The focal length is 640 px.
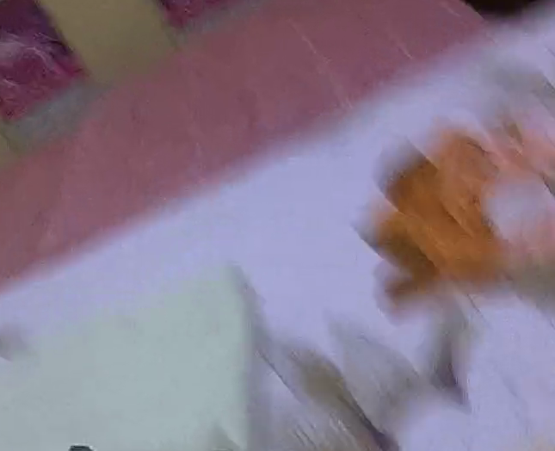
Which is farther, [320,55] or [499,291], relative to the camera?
[320,55]

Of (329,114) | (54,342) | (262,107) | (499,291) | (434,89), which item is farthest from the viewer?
(262,107)

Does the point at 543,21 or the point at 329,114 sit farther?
the point at 329,114

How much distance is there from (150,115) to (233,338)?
4.330ft

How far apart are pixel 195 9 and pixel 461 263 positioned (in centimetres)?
231.9

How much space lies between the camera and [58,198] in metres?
1.329

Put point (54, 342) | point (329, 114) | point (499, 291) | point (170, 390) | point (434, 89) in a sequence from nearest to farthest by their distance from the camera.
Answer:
point (499, 291) < point (170, 390) < point (54, 342) < point (434, 89) < point (329, 114)

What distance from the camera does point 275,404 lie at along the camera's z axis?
0.221 m

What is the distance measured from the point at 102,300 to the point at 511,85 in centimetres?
24.8

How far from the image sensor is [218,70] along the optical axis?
155.3 centimetres

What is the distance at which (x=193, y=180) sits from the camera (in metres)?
1.108

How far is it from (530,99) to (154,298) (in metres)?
0.216

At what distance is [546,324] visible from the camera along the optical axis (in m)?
0.198

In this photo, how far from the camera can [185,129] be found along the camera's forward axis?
1.312m

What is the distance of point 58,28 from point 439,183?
2.322 m

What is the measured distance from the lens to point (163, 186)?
3.724 feet

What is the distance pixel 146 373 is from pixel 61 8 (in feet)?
7.606

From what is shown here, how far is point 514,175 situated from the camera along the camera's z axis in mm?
266

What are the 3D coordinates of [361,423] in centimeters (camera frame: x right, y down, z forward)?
(2.9, 6.3, 20.0)

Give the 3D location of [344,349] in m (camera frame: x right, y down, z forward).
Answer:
(0.025, 0.044, 0.230)

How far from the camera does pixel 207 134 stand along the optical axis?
1248mm

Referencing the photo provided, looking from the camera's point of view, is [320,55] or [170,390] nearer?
[170,390]

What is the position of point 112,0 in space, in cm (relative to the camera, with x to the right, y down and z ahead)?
(-59.1, -87.2, 229.0)
